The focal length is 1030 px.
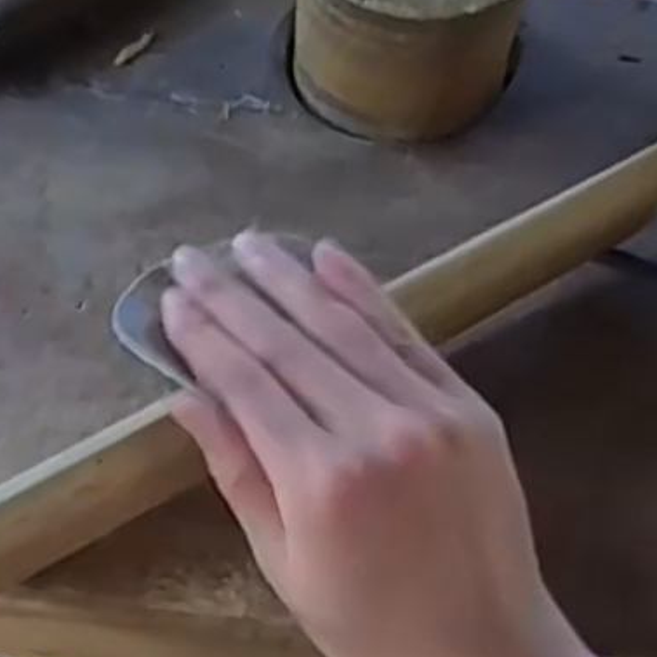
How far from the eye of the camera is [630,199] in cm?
41.7

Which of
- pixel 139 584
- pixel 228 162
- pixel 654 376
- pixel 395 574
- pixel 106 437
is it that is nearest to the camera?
pixel 395 574

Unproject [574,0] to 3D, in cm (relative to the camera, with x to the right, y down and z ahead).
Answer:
(12.5, -16.8, 54.2)

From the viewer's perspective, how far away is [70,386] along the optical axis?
40.4cm

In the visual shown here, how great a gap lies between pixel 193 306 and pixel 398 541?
10.5 cm

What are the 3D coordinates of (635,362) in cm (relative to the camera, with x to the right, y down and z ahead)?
(11.9, 1.3, 41.3)

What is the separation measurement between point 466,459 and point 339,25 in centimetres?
21.8

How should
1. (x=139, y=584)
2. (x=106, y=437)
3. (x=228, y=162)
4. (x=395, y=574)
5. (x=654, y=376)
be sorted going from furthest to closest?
1. (x=228, y=162)
2. (x=654, y=376)
3. (x=139, y=584)
4. (x=106, y=437)
5. (x=395, y=574)

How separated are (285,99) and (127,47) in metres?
0.083

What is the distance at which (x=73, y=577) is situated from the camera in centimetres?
36.9

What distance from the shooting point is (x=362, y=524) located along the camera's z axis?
295 millimetres

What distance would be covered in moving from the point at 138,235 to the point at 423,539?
0.205 metres

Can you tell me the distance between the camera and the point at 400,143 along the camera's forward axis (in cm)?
48.9

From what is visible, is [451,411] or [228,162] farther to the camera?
[228,162]

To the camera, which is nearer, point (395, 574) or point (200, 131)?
point (395, 574)

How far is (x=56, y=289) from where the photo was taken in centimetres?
42.6

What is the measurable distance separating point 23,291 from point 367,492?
0.202 metres

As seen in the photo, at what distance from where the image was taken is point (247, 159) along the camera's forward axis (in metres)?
0.470

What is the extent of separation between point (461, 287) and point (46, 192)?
0.192 meters

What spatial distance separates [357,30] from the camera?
44.1cm

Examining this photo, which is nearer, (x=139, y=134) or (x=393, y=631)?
(x=393, y=631)

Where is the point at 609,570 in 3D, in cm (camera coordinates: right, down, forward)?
(9.9, 8.6, 37.3)

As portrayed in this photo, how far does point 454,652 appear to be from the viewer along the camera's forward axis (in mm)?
303
